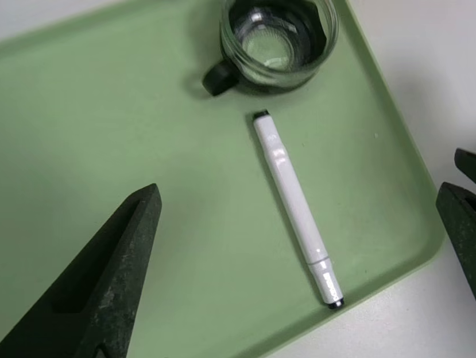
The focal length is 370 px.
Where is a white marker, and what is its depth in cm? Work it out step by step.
Pixel: (295, 208)
Endpoints: (259, 113), (336, 308)
Size in the image = sqrt((336 - 259)^2 + (308 - 113)^2) = 210 px
Actual size ≈ 15.5 cm
Depth = focal length * actual size / size in the image = 370 * 15.5 / 210 = 27.3 cm
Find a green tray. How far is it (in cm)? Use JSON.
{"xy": [20, 144], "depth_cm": 25.5}
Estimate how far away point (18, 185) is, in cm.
25.3
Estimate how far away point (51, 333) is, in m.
0.068
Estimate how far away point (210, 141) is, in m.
0.278
